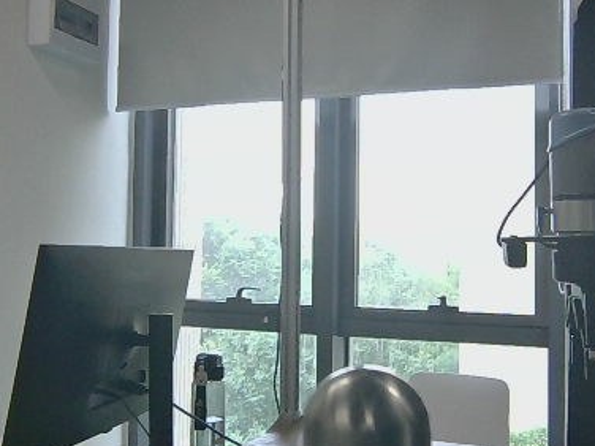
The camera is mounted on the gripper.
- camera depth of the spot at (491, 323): 2.64 m
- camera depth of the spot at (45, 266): 1.03 m
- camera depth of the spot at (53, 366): 1.08 m
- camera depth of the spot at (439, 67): 2.52 m
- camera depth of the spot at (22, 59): 2.52 m
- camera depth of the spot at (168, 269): 1.41 m
